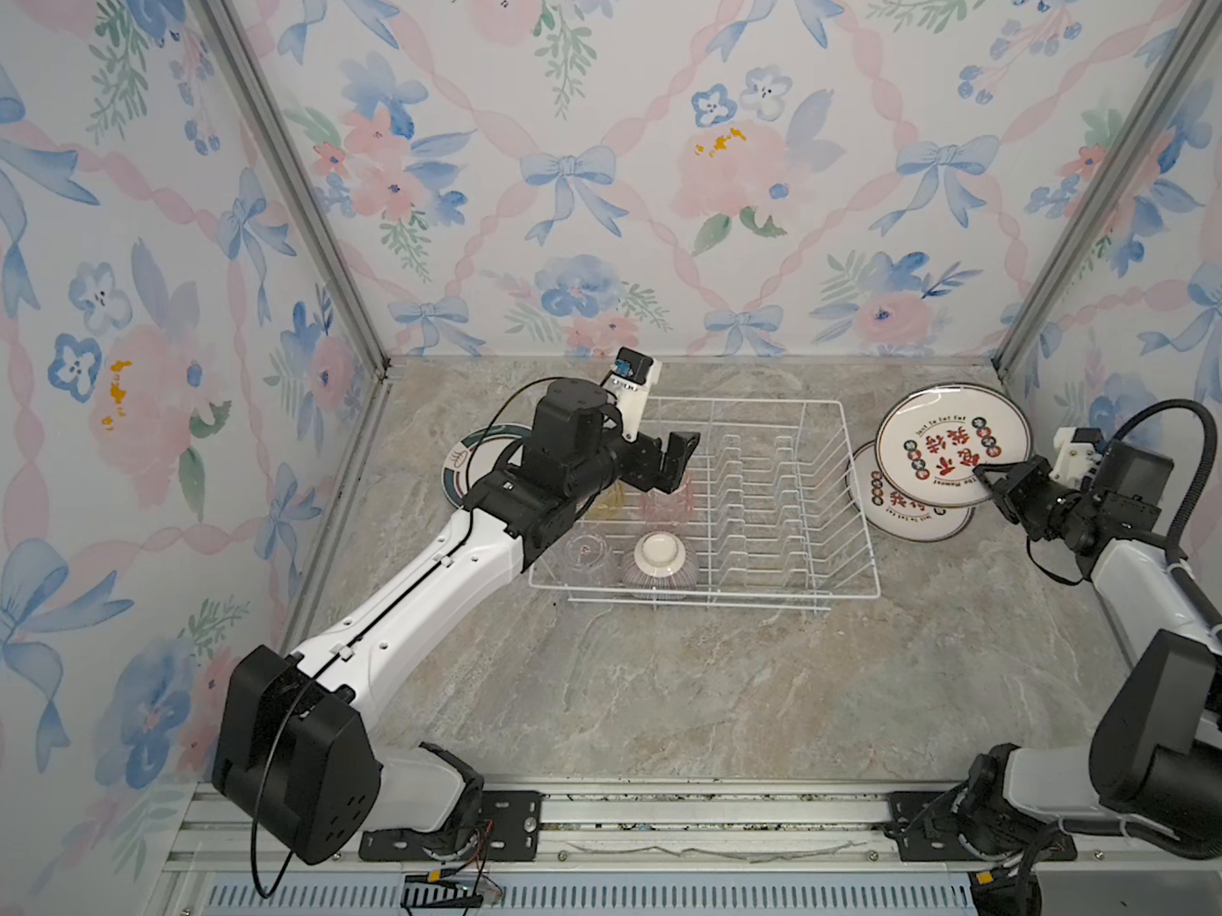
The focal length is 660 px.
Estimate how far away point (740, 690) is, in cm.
85.9
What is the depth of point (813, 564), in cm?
95.0
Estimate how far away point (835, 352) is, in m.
1.260
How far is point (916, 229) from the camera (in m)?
1.051
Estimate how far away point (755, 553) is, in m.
0.983
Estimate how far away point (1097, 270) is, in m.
1.028
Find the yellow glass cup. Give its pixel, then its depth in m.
(610, 506), 0.978 m
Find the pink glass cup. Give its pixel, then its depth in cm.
(676, 507), 93.9 cm
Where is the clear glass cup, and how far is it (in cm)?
(585, 551), 86.1 cm
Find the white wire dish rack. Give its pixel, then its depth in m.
(768, 510), 1.025 m
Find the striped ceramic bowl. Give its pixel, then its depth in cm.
(660, 555), 89.3 cm
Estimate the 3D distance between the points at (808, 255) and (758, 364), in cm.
23.0
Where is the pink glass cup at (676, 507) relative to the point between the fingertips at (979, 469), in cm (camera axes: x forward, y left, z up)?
5.8, 40.5, -5.7
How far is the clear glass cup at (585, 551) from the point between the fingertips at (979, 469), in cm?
53.9
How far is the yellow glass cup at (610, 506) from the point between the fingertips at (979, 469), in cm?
51.6
